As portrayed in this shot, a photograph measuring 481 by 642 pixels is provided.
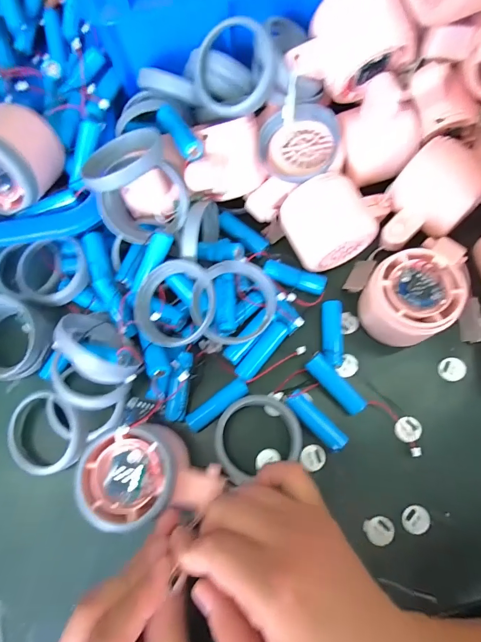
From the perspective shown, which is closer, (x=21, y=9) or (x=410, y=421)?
(x=410, y=421)

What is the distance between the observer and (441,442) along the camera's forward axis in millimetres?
254

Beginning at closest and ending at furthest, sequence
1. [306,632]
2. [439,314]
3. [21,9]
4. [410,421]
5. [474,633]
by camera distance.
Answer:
[306,632] < [474,633] < [439,314] < [410,421] < [21,9]

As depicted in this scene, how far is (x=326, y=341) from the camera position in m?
0.273

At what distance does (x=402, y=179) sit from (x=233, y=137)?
0.126 metres

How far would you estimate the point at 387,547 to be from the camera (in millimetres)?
238

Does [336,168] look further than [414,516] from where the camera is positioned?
Yes

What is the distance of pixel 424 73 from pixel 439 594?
33.9cm

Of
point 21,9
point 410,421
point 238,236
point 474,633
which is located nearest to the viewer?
point 474,633

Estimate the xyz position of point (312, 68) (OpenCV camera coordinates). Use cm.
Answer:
(5.0, -17.5, 25.3)

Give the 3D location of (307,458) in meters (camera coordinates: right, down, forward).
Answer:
(0.048, 0.097, 0.257)

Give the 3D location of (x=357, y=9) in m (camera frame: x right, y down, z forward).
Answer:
(0.077, -0.206, 0.241)

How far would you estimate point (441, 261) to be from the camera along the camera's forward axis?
0.241m

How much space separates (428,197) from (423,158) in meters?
0.027

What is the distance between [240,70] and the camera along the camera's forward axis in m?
0.268

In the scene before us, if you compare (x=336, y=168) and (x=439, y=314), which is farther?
(x=336, y=168)

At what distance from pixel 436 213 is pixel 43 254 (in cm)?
30.6

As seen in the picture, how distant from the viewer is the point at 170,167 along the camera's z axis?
0.247 meters

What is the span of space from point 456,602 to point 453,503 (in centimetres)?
5.6

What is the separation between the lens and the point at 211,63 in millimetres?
262

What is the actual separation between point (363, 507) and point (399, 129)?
0.875ft

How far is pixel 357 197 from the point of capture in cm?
26.5

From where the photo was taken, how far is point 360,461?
0.255 meters
